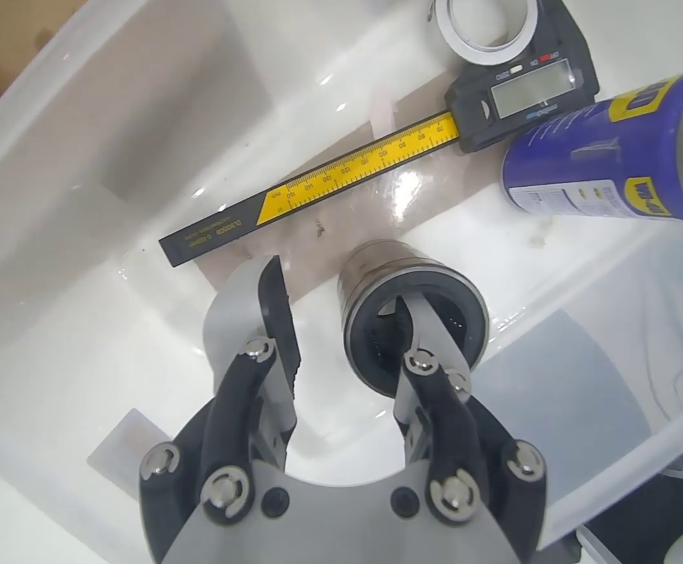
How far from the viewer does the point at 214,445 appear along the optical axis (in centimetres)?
7.0

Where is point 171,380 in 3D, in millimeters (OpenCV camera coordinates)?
(-104, 60, 185)

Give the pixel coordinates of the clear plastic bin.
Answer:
[41, 97]

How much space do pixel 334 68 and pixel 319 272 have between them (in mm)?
104

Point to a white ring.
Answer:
(485, 11)

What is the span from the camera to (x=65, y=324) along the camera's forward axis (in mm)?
176

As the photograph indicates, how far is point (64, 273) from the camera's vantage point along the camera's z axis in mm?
167

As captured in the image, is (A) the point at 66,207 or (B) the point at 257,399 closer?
(B) the point at 257,399

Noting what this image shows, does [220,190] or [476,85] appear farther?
[220,190]

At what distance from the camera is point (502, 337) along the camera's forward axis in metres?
0.186

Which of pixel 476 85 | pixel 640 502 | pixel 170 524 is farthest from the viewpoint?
pixel 640 502

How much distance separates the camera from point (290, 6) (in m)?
0.145

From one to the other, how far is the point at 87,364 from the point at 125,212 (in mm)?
100

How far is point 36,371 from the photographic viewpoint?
0.182m

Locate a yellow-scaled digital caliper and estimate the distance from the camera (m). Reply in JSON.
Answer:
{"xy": [346, 178], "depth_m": 0.154}

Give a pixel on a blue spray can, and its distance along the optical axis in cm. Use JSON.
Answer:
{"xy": [609, 154], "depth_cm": 9.6}

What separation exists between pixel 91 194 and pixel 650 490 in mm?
911

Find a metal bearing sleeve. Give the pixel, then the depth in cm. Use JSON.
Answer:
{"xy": [386, 272], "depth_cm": 11.5}

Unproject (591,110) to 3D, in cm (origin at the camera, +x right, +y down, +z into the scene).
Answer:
(9.2, -6.3, 10.8)

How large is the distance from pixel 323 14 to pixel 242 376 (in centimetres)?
17.0

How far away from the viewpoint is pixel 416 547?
2.04 inches

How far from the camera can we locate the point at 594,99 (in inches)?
5.84
